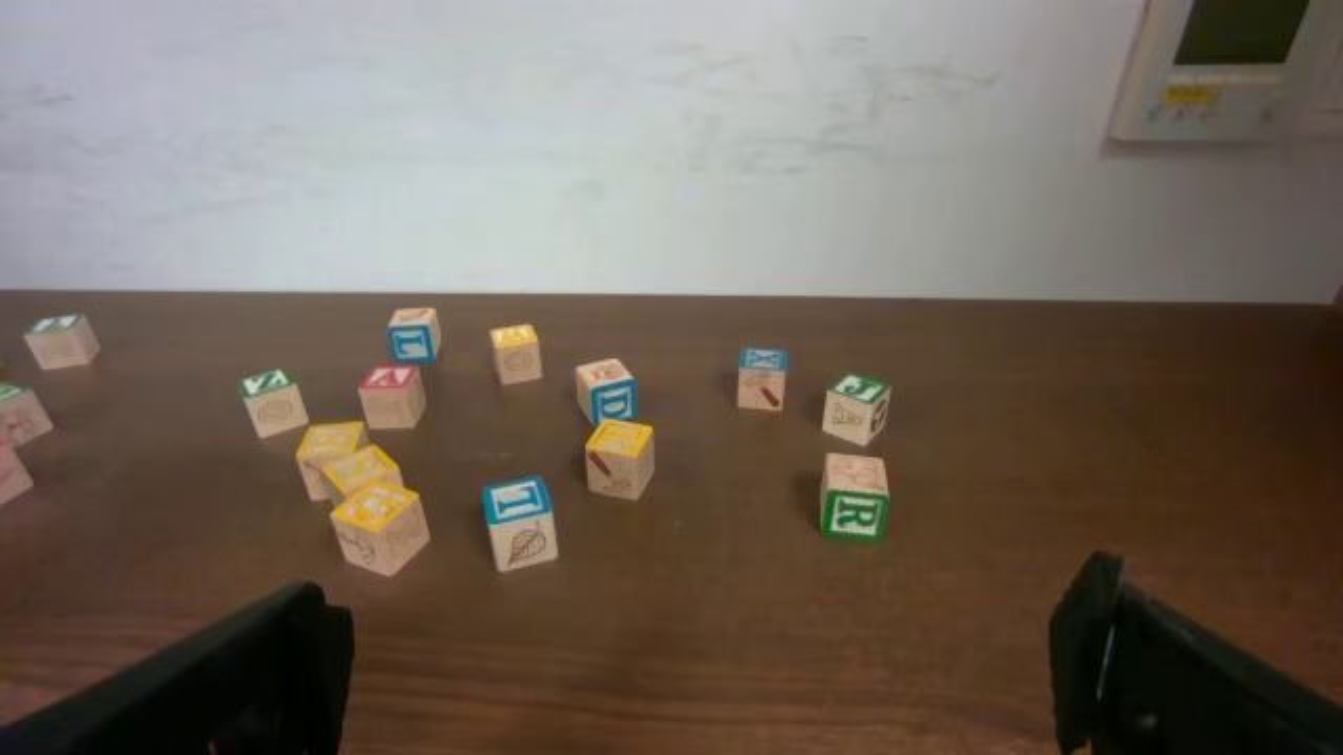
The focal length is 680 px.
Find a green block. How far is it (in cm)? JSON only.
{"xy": [855, 514], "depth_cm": 34.0}
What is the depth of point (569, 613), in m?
0.308
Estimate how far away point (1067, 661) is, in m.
0.090
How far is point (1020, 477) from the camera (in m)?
0.394
